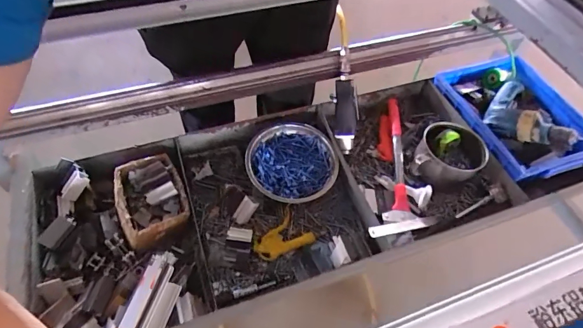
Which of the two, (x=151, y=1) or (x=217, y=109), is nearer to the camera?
(x=151, y=1)

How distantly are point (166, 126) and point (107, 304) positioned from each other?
57.5 cm

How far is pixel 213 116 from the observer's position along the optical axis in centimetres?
109.1

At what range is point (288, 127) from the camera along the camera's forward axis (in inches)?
35.55

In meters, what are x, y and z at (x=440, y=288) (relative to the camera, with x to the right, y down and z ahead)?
(0.461, 0.387, 1.150)

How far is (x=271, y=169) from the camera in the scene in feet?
2.736

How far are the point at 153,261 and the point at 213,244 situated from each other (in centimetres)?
17.9

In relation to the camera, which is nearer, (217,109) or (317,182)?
(317,182)

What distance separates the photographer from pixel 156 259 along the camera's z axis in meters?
0.606

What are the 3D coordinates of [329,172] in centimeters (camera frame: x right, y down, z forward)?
(8.7, 2.0, 85.5)

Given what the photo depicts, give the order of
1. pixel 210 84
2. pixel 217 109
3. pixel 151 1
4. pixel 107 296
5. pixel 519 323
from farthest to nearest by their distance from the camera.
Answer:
pixel 217 109 → pixel 210 84 → pixel 107 296 → pixel 151 1 → pixel 519 323

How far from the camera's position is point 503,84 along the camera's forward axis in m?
0.968

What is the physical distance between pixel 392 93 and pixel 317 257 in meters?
0.511

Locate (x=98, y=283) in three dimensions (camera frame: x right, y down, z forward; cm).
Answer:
(-35.9, 22.2, 69.1)

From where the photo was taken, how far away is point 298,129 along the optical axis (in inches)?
35.47

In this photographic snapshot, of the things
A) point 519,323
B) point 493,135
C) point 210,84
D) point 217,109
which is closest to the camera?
point 519,323

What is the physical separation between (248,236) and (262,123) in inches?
11.63

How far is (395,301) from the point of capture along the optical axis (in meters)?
1.179

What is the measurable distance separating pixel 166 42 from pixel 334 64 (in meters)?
0.371

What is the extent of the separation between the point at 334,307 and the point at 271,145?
62.0cm

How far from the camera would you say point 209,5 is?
0.682 meters

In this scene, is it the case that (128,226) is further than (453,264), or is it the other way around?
(453,264)

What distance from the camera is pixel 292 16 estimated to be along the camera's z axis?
0.867 metres
